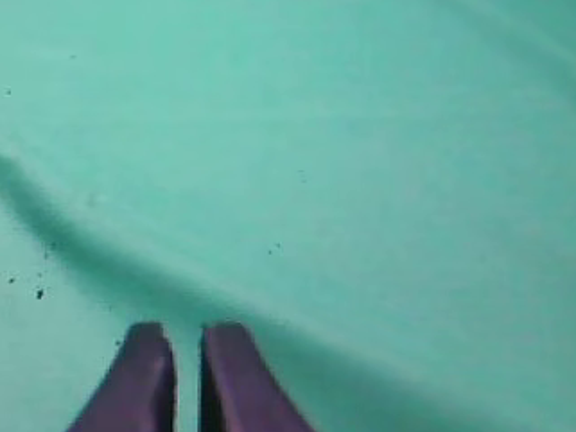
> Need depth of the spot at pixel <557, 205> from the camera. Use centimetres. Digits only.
34.3
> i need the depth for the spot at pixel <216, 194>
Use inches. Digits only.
13.4
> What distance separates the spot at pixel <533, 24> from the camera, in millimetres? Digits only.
436
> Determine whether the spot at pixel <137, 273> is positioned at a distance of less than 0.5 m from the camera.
Yes
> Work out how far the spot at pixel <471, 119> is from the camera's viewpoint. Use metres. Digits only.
0.381
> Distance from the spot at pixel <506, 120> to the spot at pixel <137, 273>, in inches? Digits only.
6.7
